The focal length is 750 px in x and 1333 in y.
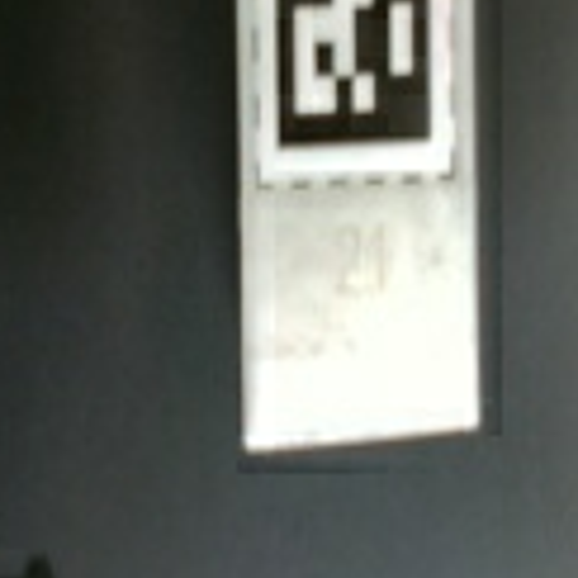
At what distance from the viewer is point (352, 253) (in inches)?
3.71

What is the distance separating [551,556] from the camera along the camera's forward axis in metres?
0.129

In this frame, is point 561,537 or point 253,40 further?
point 561,537

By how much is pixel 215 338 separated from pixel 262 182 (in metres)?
0.036

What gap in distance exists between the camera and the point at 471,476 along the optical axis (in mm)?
128

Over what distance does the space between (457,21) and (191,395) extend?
5.8cm

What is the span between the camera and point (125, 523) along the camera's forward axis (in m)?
0.127

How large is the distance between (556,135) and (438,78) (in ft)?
0.137

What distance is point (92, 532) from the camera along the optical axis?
0.127 metres

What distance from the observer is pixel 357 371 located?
9.5 cm

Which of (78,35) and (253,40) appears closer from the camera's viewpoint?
(253,40)

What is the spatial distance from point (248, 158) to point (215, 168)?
0.104ft

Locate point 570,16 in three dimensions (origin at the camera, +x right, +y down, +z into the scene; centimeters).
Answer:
(4.8, -2.6, 12.4)

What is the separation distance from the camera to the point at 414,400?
9.5 cm

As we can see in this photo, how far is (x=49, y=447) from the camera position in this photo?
0.126 m

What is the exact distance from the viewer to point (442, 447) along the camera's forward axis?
5.02 inches

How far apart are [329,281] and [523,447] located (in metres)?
0.051

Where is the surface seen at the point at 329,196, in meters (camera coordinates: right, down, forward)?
(0.005, -0.007, 0.094)

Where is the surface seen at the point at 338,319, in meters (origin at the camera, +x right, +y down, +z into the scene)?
(0.006, 0.002, 0.094)

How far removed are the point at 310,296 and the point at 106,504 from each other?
50mm

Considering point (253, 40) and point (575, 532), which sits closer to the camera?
point (253, 40)
